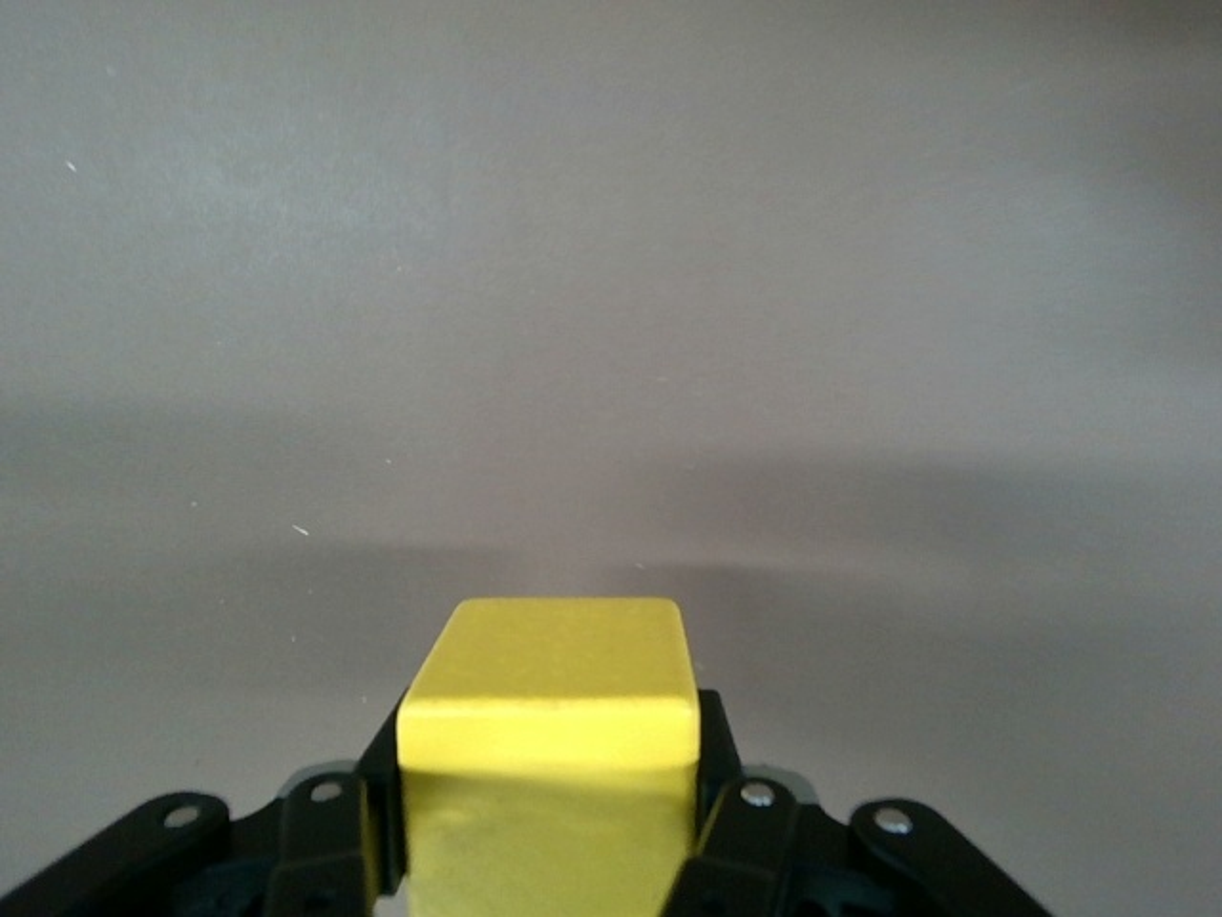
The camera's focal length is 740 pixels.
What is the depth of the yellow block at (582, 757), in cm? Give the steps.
Physical size ~ 5.3 cm
Edges: (400, 757), (697, 757)
Size in pixels = 697 - 400 = 297 px
Distance from the camera = focal length * physical size / size in pixels = 740 * 5.3 / 297 = 13.2 cm
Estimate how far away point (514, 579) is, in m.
0.270
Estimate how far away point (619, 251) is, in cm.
24.9
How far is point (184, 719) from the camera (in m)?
0.283
